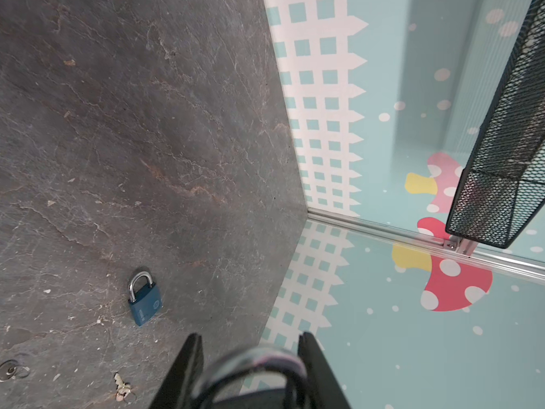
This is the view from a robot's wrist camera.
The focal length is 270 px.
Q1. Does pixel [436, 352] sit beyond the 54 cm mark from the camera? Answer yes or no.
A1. Yes

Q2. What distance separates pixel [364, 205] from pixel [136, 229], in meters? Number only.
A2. 0.692

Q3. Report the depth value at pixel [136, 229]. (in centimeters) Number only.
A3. 30.2

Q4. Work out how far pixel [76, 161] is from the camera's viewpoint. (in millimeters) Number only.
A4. 226

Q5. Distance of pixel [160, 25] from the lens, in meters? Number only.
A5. 0.276

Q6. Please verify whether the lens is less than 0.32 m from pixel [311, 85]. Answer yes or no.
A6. No

